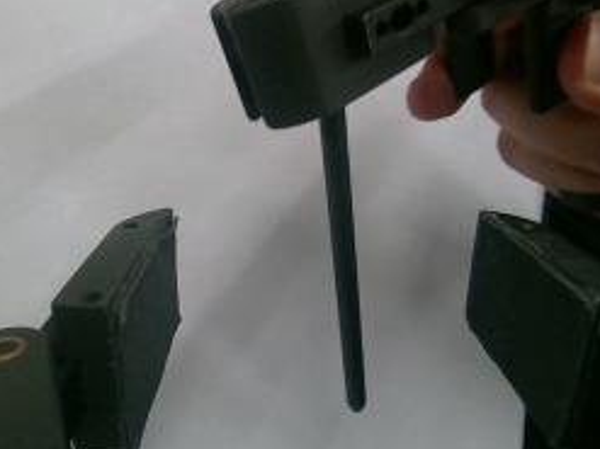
[request] Does the spot at column 265, row 185 or the spot at column 171, row 433 sit farther from the camera?
[reply] The spot at column 265, row 185
[request] From the camera, how far is the spot at column 146, row 340 (cm)?
[reply] 8.5 centimeters
[request] For the log: distance between the spot at column 146, row 340 and the spot at column 88, row 425 (cm)?
[reply] 1.6 centimeters
[request] In terms of distance from the camera, does the spot at column 200, row 256 exceed the spot at column 88, row 425?
[reply] Yes
